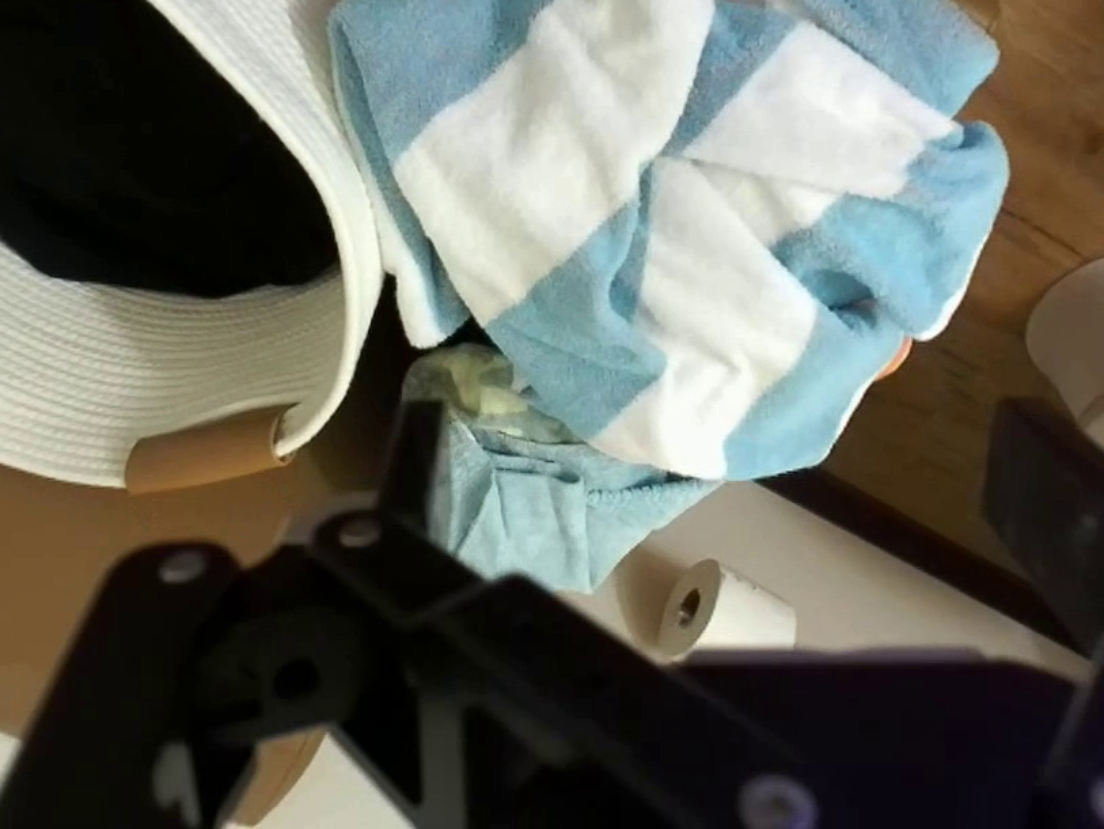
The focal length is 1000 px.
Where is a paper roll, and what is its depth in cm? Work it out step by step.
Position in the image: (728, 613)
Opposite edges: (664, 610), (783, 601)
Apparent size = sqrt((783 - 664)^2 + (610 - 601)^2) = 119 px
True size: about 13.5 cm
Depth = focal length * true size / apparent size = 1000 * 13.5 / 119 = 113.4 cm
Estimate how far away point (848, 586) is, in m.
1.427
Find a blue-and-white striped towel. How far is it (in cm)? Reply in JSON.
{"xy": [661, 69], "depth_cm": 48.5}
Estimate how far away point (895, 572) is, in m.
1.516
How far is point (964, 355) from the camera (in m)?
1.468
